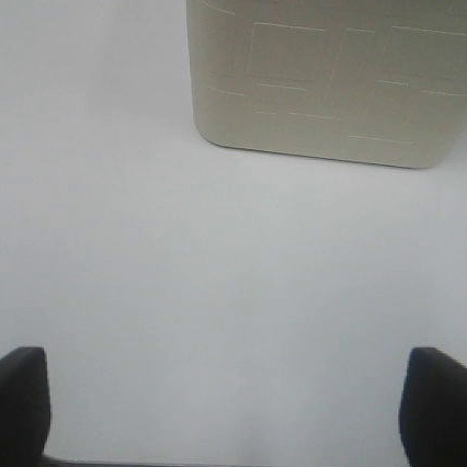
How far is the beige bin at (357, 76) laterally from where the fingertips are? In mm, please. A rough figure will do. Measured sideways from the fingers, the position of the beige bin is 97 mm to the right.
